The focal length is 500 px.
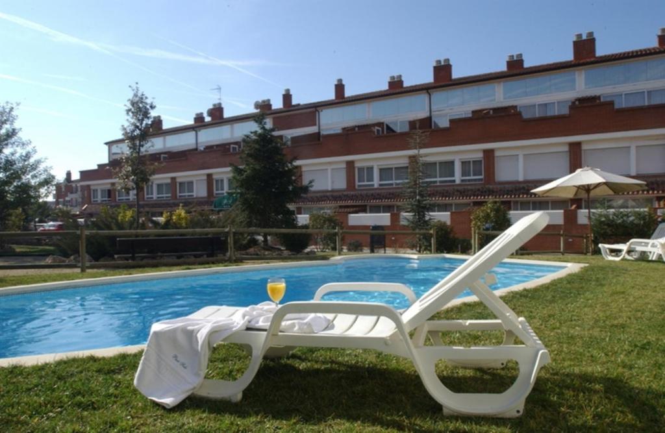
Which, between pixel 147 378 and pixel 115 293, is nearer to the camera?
pixel 147 378

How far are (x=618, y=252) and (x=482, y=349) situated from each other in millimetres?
15362

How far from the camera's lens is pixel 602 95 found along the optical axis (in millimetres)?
26875

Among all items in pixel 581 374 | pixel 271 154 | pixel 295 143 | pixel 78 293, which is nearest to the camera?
pixel 581 374

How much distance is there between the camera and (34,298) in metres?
8.51

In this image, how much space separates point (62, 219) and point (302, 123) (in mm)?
23139

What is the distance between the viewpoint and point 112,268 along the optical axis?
39.7 ft

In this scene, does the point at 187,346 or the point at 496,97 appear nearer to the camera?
the point at 187,346

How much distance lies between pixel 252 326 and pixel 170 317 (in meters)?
4.61

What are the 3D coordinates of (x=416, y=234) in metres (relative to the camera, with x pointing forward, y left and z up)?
(18.42, -3.13, -0.65)

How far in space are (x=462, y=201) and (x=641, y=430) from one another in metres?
24.8

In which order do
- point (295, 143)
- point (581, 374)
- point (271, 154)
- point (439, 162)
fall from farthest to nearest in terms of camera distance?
point (295, 143)
point (439, 162)
point (271, 154)
point (581, 374)

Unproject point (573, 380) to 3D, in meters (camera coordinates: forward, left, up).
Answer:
(3.26, -1.58, -1.08)

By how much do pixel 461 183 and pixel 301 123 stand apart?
45.2ft

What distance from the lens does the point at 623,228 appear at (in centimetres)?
1842

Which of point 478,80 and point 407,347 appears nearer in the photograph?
point 407,347

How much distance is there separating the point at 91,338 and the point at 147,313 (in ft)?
4.92

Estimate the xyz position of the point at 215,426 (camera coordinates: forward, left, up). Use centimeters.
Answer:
(266, 63, -113)

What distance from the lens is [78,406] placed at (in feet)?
9.77

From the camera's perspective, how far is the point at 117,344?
5.90 meters

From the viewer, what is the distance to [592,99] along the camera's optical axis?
87.1ft

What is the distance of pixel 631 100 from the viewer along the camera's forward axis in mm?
26203

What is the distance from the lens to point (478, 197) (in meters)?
26.2
